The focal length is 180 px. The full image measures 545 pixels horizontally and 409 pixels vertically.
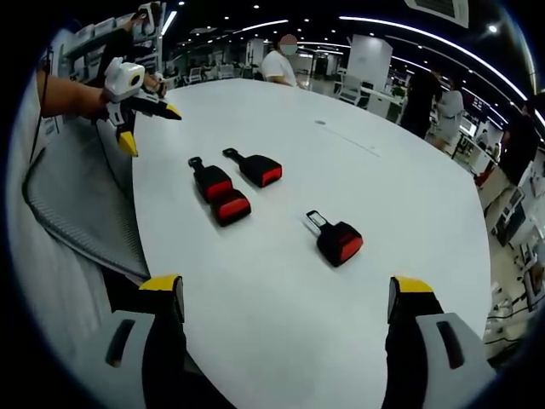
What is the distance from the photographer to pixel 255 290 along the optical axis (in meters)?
0.189

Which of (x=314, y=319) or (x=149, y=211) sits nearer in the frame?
(x=314, y=319)

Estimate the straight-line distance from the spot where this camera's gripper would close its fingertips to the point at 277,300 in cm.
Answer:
7.5

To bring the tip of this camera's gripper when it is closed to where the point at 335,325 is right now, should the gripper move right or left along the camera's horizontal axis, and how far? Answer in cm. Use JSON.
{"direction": "right", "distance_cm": 6.3}

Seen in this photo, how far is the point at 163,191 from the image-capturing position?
291 millimetres

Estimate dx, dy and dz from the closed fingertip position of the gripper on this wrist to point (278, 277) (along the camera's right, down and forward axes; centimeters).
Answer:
(-0.2, 2.7, 7.9)

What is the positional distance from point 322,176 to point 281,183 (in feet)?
0.313

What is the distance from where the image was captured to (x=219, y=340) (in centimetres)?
14.0

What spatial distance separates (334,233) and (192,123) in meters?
0.568

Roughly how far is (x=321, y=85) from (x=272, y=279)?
485.3cm

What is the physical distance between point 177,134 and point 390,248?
2.009 feet

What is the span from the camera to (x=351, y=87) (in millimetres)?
2568

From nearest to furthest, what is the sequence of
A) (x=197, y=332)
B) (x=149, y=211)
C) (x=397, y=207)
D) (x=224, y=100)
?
(x=197, y=332), (x=149, y=211), (x=397, y=207), (x=224, y=100)

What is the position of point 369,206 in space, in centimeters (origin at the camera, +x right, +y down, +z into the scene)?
(17.8, 0.7, 31.8)

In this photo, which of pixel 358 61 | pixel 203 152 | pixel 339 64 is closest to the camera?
pixel 203 152

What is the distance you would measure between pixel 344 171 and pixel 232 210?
28.3cm

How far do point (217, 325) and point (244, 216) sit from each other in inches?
6.19

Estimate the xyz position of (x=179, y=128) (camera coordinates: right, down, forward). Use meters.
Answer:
(-0.328, -0.251, 0.505)

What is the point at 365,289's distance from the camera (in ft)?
0.646

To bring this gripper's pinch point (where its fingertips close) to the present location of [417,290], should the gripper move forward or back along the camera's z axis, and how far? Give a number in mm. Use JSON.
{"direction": "back", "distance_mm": 56}

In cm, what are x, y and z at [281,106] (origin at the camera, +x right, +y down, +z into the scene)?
(1.9, -42.0, 71.0)

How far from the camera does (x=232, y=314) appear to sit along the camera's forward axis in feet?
0.539

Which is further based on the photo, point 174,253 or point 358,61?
point 358,61

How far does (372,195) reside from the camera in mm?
346

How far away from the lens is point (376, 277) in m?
0.209

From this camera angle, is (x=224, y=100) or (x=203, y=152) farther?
(x=224, y=100)

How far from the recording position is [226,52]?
11.814 ft
